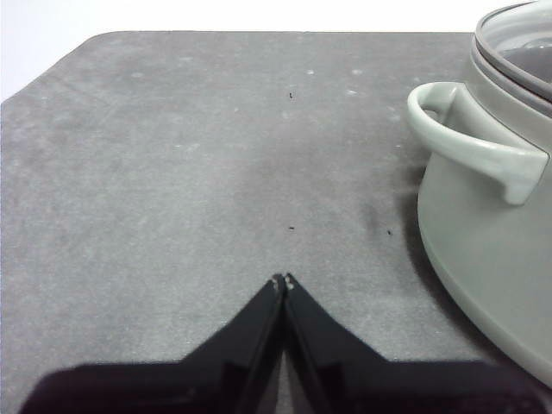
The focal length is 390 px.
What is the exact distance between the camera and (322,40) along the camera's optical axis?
661 mm

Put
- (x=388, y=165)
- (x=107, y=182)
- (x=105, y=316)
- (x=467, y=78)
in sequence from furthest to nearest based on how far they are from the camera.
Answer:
(x=388, y=165) > (x=107, y=182) > (x=105, y=316) > (x=467, y=78)

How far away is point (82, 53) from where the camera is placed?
0.612 m

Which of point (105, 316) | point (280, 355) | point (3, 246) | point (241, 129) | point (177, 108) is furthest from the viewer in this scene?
point (177, 108)

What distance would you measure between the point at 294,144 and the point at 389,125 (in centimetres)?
11.2

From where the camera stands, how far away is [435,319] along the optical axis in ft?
0.773

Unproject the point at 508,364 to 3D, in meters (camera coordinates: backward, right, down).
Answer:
(-0.212, 0.122, 0.085)

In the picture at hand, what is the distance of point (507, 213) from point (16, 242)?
0.312 metres

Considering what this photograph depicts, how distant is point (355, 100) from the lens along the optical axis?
0.478m

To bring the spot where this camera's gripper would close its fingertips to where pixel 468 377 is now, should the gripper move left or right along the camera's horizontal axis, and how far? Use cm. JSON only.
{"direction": "right", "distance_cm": 2.6}

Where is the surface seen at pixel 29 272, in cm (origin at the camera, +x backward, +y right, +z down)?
(-26.2, -16.8, 4.4)

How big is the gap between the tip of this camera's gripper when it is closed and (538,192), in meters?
0.111

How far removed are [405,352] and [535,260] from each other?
88mm

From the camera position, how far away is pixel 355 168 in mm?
363

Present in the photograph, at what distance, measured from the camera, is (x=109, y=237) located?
0.289 metres

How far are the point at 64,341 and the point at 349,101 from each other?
385 millimetres

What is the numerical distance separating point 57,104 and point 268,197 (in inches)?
12.20

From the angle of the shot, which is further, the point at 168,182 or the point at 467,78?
the point at 168,182

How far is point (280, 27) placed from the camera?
2.330 ft

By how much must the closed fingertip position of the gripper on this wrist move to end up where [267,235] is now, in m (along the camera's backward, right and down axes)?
(-0.159, -0.011, -0.006)

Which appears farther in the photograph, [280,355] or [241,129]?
[241,129]

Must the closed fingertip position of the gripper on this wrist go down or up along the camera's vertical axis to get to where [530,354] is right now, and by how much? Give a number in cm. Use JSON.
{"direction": "down", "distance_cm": 4.0}

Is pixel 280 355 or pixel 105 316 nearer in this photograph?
pixel 280 355

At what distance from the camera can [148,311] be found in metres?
0.239

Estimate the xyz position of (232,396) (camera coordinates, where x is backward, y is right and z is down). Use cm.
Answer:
(-6.1, -0.8, 2.9)

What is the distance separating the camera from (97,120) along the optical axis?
0.433 meters

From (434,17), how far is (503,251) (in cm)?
65.8
